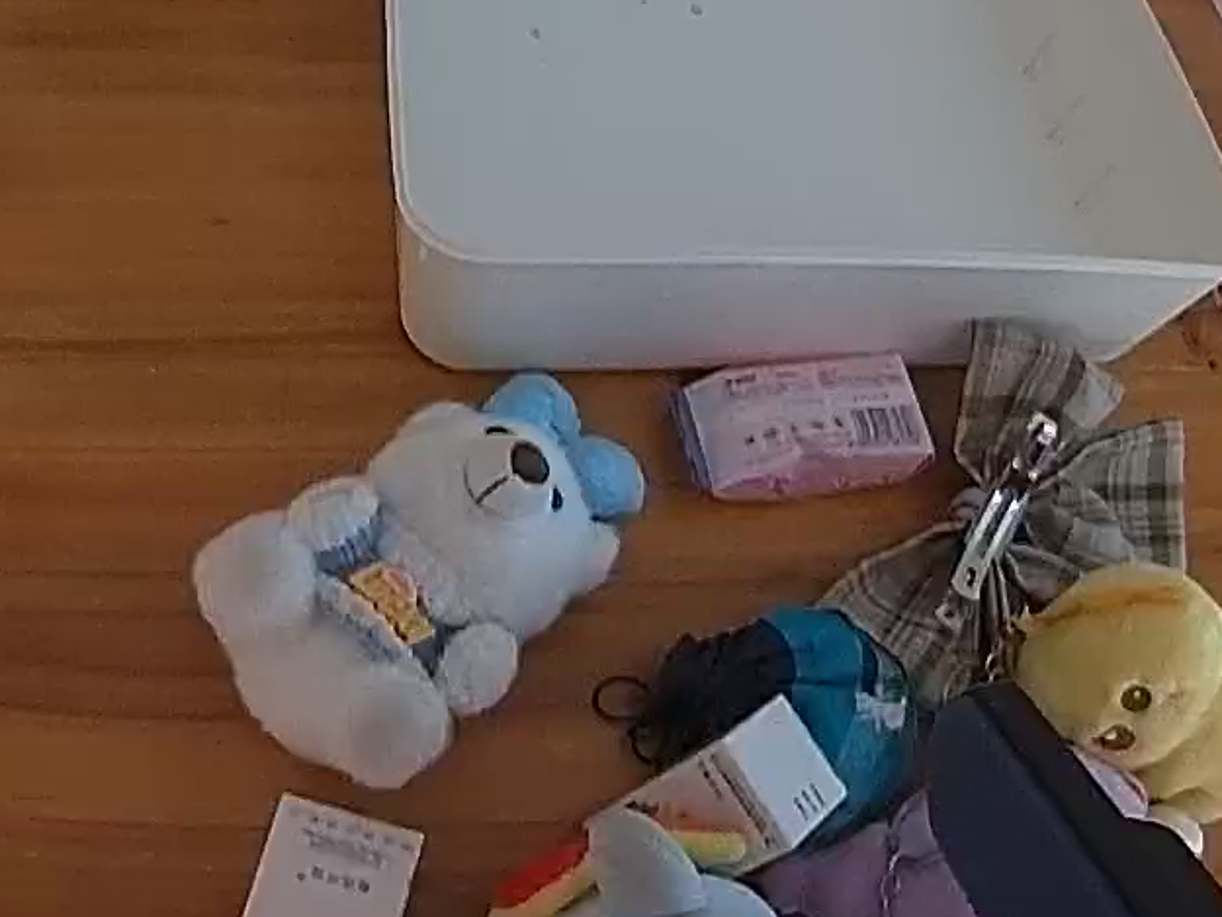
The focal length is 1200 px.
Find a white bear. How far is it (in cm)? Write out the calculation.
Location: (372, 616)
Edge pixels: (341, 477), (515, 664)
Span in the image = sqrt((515 - 341)^2 + (664 - 477)^2) = 255 px
Physical span: about 6.3 cm
Distance = focal length * physical span / span in the image = 1200 * 6.3 / 255 = 29.6 cm
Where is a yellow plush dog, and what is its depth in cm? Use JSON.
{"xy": [1142, 669], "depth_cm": 28.9}
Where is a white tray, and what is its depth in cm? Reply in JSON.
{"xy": [741, 69], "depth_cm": 45.5}
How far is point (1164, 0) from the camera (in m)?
0.52
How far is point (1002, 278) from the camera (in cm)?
32.7
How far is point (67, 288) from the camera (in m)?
0.39
